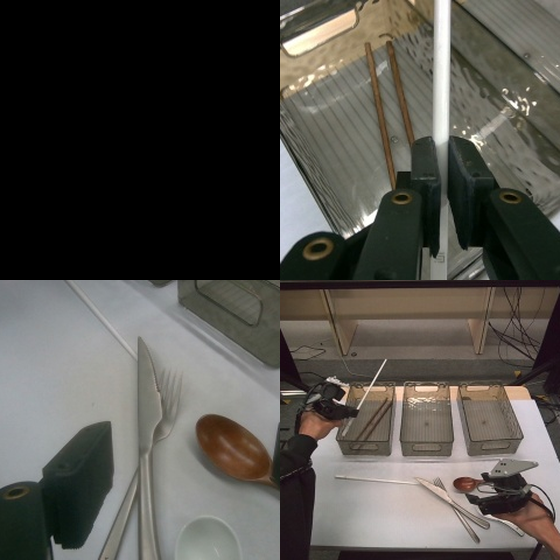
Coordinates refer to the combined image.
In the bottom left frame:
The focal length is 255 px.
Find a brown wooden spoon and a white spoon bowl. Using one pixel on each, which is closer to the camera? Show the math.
Brown wooden spoon: pixel (232, 449), depth ~ 19.1 cm
White spoon bowl: pixel (208, 539), depth ~ 16.4 cm
Comparison: 16.4 < 19.1
Closer: white spoon bowl
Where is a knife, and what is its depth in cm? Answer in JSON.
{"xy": [148, 425], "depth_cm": 20.8}
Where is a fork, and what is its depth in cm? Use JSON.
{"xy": [169, 395], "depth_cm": 23.9}
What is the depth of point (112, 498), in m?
0.194
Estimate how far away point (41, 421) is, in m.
0.231
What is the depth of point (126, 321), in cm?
29.6
